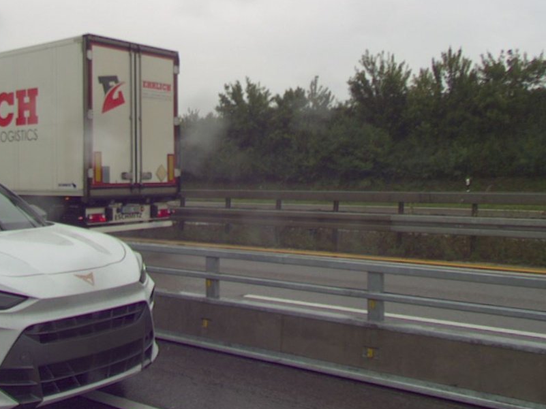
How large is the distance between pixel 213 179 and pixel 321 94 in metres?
32.7

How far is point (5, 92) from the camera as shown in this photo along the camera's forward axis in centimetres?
1308

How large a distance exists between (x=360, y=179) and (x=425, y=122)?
15.6ft

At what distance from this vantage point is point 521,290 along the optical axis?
911 cm

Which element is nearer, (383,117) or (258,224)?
(258,224)

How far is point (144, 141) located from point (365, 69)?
109 ft

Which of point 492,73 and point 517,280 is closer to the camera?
point 517,280

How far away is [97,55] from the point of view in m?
11.5

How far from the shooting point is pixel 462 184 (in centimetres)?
3799

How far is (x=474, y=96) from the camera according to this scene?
3923 centimetres

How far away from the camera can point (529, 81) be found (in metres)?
37.1

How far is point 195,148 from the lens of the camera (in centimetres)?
1230

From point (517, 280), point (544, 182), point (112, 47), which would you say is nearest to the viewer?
point (517, 280)

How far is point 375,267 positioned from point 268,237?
406cm

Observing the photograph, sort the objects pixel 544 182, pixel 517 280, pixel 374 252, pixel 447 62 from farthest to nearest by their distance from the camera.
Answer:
pixel 447 62
pixel 544 182
pixel 374 252
pixel 517 280

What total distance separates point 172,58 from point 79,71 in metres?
1.74

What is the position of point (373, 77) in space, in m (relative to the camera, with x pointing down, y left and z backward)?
(-7.49, -5.96, -42.26)

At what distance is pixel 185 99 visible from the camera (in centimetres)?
1194

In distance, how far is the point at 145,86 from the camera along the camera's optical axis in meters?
11.0

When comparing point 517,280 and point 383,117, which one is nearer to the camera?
point 517,280

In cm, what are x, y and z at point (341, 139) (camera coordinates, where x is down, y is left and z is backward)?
(-371, -391, -4084)

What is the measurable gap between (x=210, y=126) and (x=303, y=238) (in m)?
3.14

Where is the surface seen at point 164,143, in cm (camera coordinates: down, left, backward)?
(-102, 188, -1159)
